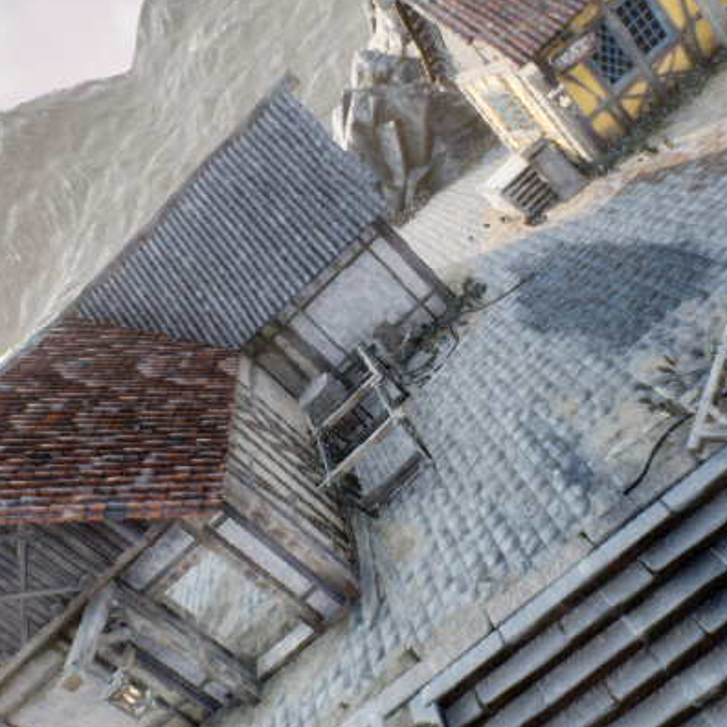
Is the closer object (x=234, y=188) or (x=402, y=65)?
(x=234, y=188)

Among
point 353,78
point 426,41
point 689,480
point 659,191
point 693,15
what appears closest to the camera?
point 689,480

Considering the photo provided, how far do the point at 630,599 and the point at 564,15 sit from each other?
1049 centimetres

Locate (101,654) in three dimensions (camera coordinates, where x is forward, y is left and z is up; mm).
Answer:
(8639, 3829, -4182)

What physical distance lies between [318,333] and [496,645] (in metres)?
7.56

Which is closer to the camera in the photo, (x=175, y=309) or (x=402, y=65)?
(x=175, y=309)

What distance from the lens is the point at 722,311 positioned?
787 centimetres

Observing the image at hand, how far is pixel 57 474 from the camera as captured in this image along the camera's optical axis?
24.1 ft

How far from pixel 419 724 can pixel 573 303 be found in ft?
22.0

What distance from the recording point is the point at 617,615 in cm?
658

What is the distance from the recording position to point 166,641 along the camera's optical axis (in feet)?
27.4

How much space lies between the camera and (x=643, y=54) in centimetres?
1222

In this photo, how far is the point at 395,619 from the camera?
823 cm

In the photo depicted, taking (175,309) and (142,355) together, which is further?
(175,309)

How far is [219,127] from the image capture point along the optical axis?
230ft

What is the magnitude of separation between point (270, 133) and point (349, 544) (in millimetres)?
8530

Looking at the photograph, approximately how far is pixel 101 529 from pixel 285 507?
2564mm

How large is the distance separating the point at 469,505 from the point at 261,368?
5.91m

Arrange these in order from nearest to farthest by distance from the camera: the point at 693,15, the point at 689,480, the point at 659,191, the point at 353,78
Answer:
the point at 689,480
the point at 659,191
the point at 693,15
the point at 353,78

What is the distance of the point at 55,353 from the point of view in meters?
11.2

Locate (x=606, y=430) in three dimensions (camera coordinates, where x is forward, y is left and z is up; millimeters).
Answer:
(7884, -3055, -804)

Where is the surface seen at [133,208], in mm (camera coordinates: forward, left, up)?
(70641, 29277, 19784)

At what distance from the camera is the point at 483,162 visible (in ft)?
62.6
